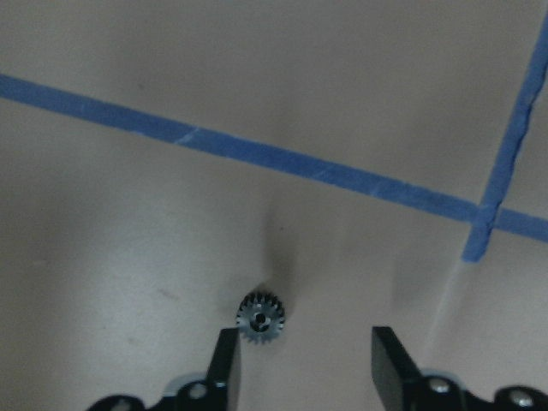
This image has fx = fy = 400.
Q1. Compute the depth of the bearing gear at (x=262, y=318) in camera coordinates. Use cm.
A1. 19.2 cm

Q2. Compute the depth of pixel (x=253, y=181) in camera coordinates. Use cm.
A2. 18.5 cm

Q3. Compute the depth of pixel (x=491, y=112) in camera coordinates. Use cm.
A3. 18.0 cm

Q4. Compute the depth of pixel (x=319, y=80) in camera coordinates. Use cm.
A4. 17.9 cm

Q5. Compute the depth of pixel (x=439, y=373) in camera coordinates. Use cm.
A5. 19.2 cm

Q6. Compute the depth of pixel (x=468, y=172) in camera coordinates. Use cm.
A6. 18.3 cm

